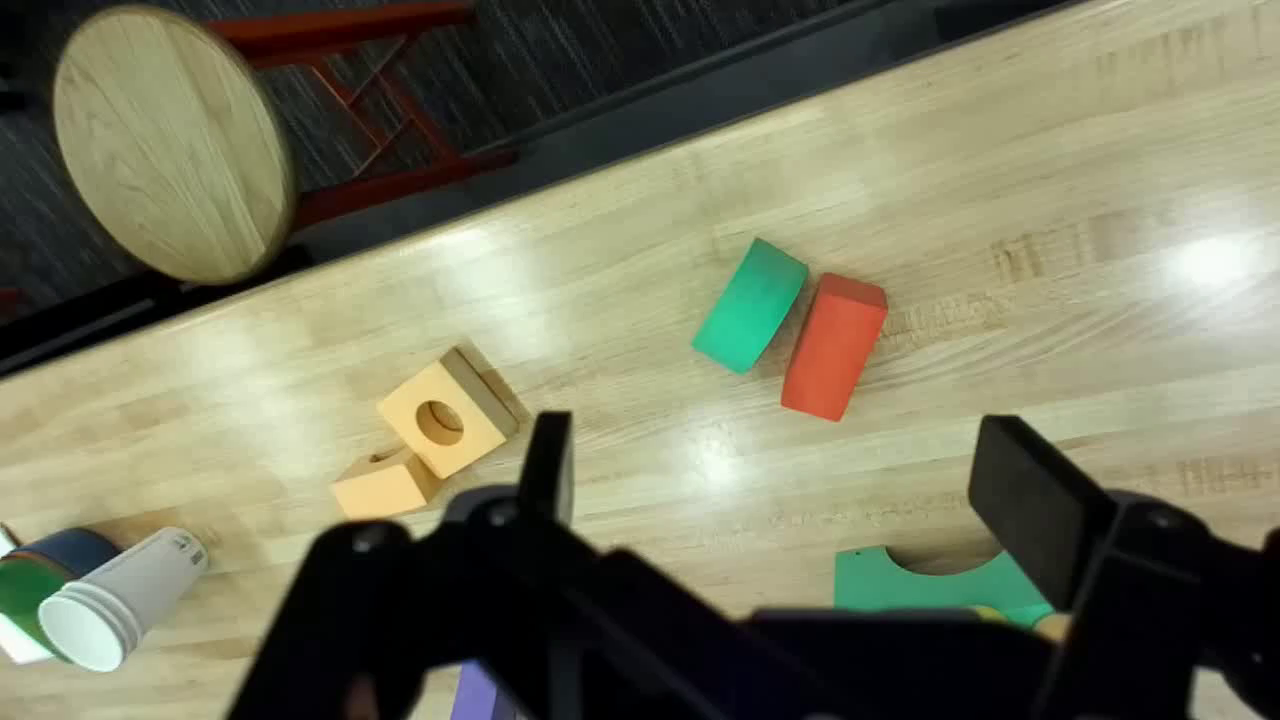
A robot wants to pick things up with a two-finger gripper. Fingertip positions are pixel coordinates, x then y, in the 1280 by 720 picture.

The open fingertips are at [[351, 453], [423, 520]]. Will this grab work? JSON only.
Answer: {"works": false, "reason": "off_balance"}

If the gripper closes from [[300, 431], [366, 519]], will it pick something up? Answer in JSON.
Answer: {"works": false, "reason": "misses"}

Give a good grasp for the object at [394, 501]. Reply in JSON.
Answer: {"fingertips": [[376, 395], [457, 483]]}

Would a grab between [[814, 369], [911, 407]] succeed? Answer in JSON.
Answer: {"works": false, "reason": "finger_hits_object"}

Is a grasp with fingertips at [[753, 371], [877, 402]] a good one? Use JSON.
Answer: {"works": true}

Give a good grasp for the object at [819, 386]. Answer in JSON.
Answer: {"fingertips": [[788, 320], [877, 350]]}

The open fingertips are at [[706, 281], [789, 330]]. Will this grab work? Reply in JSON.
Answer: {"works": true}

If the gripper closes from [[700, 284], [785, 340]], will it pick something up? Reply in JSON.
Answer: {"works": true}

